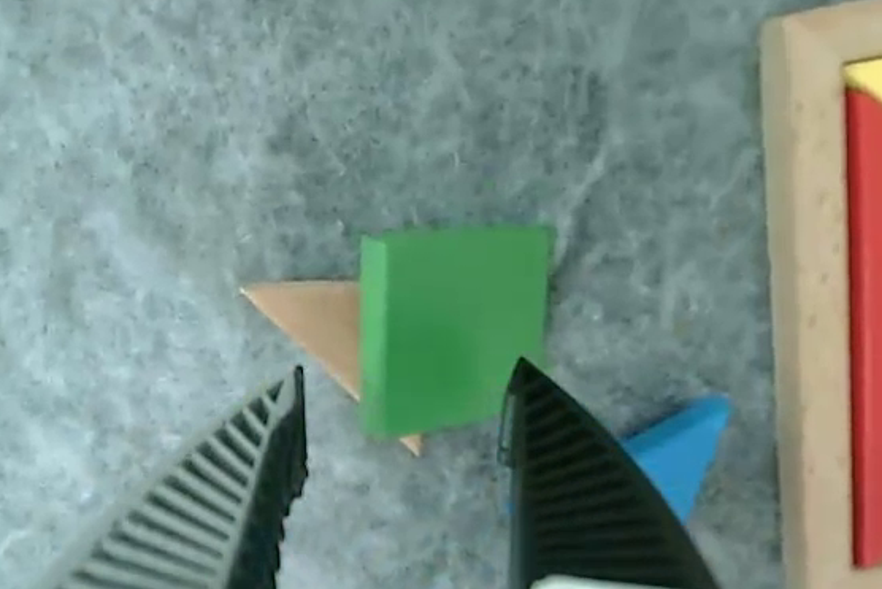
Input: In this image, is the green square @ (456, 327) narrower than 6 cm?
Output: yes
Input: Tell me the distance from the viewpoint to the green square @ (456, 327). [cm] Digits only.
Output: 12.4
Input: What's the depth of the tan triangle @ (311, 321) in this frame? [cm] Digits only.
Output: 12.9
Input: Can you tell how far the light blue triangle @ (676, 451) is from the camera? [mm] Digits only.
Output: 134
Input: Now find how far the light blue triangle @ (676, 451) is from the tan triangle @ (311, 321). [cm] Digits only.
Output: 7.1
